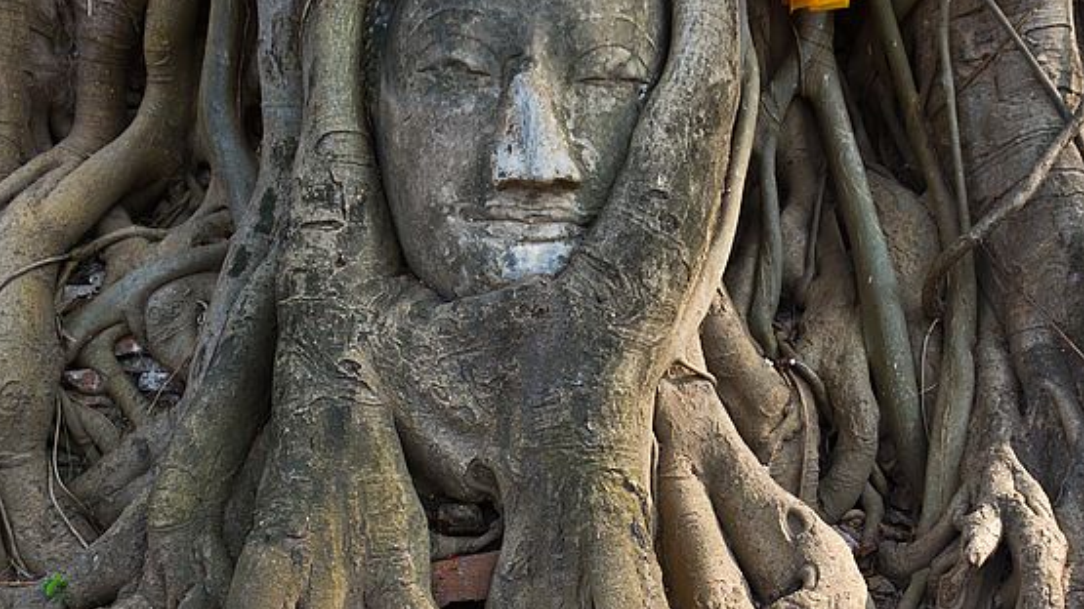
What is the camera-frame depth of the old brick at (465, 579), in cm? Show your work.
Edges: (431, 578), (492, 578)
True span across the view: about 16.3 cm
Span in the image = 492 - 431 = 61 px
Focal length: about 1090 px
Distance = focal length * true span / span in the image = 1090 * 16.3 / 61 = 291.3 cm
